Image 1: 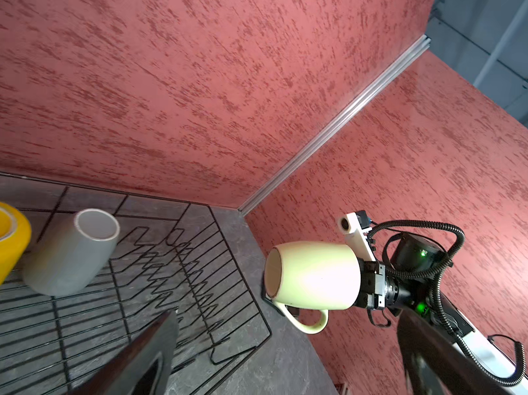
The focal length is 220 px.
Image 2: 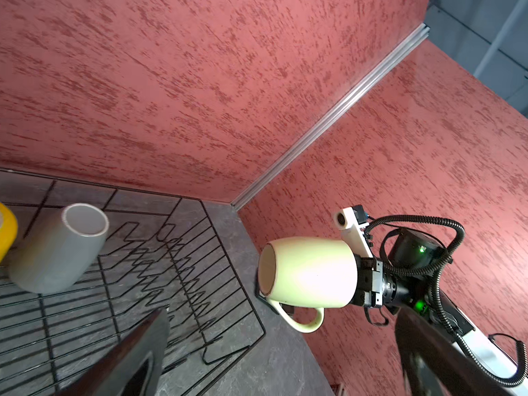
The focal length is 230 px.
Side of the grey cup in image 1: left.
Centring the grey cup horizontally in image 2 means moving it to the right.
